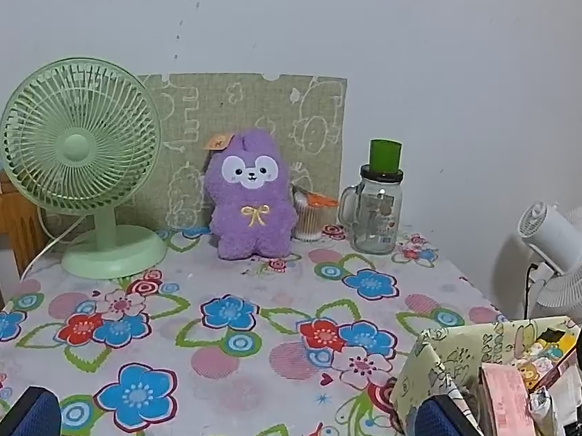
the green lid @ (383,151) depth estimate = 63.8 centimeters
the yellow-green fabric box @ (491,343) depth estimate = 34.6 centimeters
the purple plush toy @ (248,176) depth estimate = 67.3 centimeters
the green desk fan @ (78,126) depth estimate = 48.0 centimeters
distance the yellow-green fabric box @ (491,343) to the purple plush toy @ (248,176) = 44.9 centimeters
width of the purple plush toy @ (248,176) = 12.5 centimeters
